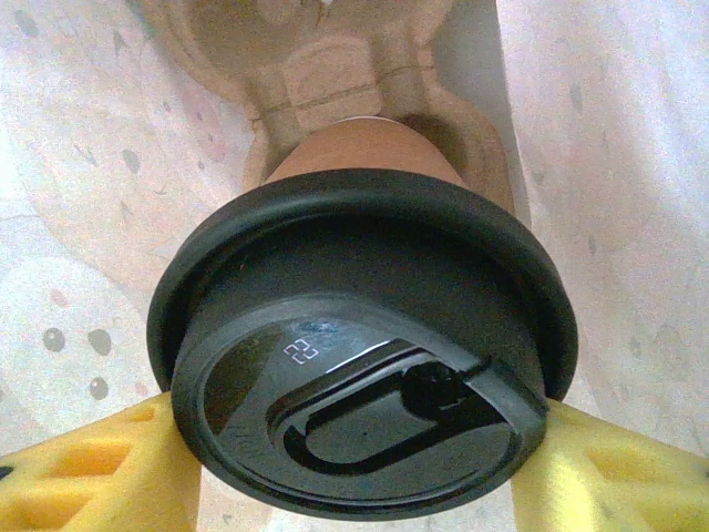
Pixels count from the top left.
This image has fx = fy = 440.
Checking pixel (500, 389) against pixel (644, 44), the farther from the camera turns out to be pixel (644, 44).
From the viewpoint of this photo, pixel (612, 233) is 214 mm away.
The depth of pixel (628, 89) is 175 mm.
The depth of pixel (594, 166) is 196 mm.
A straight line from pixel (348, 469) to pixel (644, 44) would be 186 mm long.
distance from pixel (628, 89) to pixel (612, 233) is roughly 70 mm
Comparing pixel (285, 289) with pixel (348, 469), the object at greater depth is pixel (348, 469).
